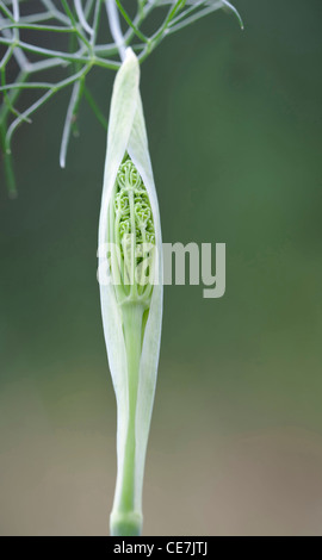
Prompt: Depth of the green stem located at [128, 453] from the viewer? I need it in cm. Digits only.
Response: 14

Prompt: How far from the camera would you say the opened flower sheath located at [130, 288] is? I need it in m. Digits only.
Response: 0.15

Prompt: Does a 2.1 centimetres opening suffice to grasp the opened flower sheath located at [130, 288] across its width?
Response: Yes

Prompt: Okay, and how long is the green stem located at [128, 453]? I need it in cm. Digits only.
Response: 3

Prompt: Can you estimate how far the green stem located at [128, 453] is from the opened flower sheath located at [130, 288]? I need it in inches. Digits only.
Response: 1

